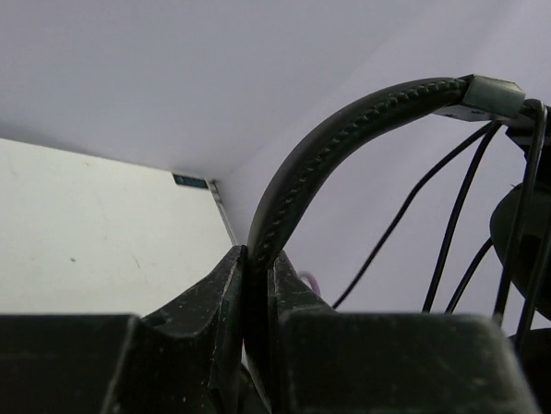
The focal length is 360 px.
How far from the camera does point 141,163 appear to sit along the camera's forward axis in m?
0.78

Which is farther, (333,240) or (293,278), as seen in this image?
(333,240)

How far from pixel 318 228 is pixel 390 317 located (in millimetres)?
804

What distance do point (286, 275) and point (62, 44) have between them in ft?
1.74

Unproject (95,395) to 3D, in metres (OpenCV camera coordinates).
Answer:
(-0.015, 0.015, 0.029)

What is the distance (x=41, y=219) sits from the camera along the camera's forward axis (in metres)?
0.54

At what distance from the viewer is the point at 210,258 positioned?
2.592 ft

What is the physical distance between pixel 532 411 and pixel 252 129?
847 mm

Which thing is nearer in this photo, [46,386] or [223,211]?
[46,386]

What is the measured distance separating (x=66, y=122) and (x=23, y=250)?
227 millimetres

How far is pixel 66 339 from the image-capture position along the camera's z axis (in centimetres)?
3.2

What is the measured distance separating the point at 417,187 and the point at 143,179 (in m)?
0.56

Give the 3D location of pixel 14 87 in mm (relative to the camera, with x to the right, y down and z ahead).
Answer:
(-371, -170, 509)

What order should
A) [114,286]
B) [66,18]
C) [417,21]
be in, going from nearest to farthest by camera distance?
[66,18] → [114,286] → [417,21]

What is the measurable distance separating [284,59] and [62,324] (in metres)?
0.72

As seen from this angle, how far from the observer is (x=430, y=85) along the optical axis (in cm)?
12.0

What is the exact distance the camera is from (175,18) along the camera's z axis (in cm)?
52.2

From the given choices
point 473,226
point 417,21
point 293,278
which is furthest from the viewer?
point 417,21

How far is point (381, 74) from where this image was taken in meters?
0.78

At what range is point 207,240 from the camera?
81.1 centimetres

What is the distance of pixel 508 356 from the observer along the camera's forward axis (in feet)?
0.11

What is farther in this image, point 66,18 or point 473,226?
point 473,226

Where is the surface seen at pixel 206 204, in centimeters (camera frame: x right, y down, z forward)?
(-16.8, -0.5, 88.3)
